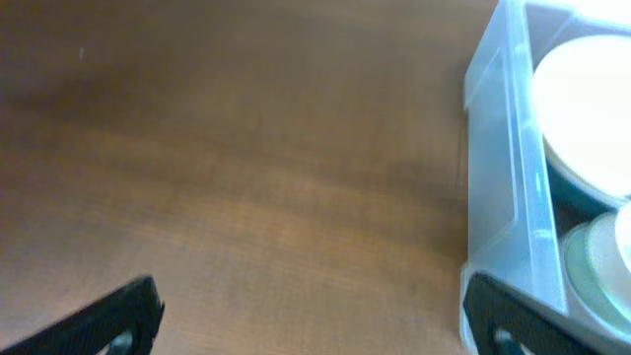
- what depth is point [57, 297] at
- 26.7cm
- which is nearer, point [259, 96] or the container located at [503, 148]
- The container located at [503, 148]
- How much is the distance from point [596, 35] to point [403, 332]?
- 39.0cm
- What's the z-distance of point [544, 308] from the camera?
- 7.0cm
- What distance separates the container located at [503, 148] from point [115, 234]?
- 34.9cm
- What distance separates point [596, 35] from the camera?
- 35.8cm
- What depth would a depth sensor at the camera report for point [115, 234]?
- 29.6cm
